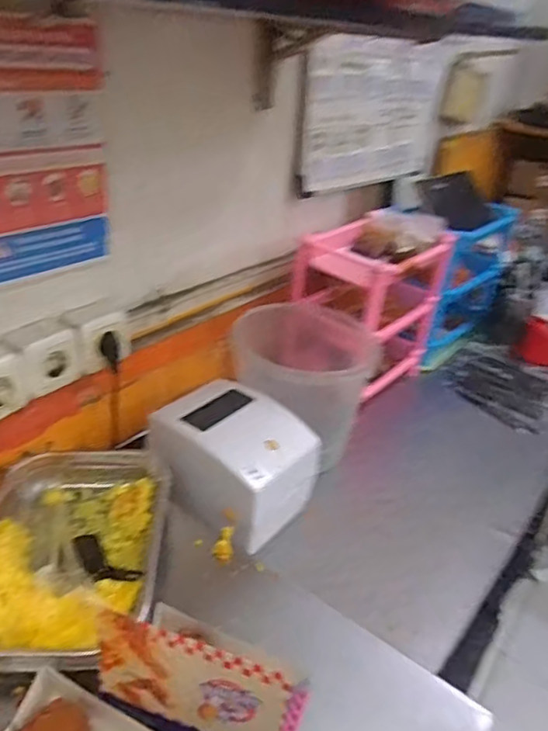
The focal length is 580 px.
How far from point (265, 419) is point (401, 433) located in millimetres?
431

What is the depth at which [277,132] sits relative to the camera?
1058 mm

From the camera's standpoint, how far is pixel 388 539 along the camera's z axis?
37.85 inches

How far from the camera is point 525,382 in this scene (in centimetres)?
136.1

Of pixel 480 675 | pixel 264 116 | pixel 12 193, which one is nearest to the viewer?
pixel 12 193

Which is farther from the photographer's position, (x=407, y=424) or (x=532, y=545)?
(x=532, y=545)

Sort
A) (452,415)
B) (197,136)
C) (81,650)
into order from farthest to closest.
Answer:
(452,415)
(197,136)
(81,650)

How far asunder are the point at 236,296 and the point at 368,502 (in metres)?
0.46

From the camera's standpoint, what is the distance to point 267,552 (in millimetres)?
902

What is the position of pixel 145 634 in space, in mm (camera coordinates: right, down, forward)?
(-108, 226, 489)

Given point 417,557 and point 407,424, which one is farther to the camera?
point 407,424

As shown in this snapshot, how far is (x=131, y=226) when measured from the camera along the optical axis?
851 mm

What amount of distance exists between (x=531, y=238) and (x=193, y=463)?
1518mm

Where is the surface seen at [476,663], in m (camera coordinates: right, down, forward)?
(0.543, 0.796, 1.557)

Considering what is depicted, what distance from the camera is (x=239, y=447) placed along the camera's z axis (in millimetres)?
828

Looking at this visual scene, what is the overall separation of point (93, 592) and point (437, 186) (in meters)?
1.28

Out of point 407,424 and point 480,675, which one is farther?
point 480,675

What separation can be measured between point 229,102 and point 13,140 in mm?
395

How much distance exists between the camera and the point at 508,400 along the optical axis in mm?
1331

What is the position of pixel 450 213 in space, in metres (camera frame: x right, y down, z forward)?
(0.465, -0.401, 1.533)

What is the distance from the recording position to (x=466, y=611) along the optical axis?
2.655 ft

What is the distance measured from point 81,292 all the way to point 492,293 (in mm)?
1190

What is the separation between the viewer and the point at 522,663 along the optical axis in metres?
1.61
